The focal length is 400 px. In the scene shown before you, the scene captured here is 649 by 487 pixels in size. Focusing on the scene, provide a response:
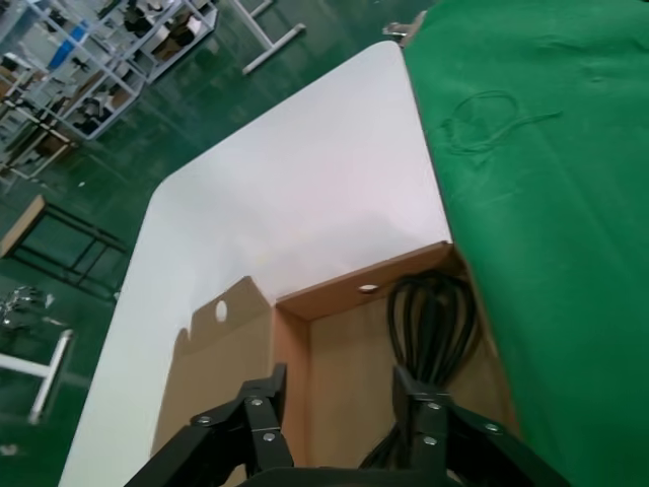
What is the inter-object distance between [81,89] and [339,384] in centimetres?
315.3

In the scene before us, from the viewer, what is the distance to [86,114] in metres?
2.870

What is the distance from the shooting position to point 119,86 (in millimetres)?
2875

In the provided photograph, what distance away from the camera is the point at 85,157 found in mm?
3224

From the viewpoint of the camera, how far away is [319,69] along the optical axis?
1.909 metres

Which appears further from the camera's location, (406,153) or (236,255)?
(236,255)

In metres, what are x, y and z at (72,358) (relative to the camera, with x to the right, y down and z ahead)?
(-1.256, 0.591, 1.985)

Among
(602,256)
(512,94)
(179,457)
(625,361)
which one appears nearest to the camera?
(179,457)

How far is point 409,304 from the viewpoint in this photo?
1.104 ft

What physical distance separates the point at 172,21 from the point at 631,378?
319.7cm

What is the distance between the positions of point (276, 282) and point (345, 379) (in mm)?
147

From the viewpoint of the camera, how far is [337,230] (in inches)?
17.39

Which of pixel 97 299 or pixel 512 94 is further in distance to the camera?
pixel 97 299

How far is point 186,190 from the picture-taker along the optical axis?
67.2 cm

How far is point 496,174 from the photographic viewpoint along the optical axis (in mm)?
388

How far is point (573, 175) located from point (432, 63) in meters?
0.277

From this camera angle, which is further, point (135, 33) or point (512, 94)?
point (135, 33)

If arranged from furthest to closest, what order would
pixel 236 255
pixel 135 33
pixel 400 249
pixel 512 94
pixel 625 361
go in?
1. pixel 135 33
2. pixel 236 255
3. pixel 512 94
4. pixel 400 249
5. pixel 625 361

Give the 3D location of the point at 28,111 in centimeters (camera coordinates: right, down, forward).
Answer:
(-198.4, -88.2, 266.4)

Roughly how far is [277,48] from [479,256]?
7.498 ft

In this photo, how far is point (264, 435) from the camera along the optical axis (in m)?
0.107

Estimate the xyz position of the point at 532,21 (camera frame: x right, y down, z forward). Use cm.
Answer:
(26.1, -27.1, 48.6)

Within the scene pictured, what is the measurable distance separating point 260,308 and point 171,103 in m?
2.794
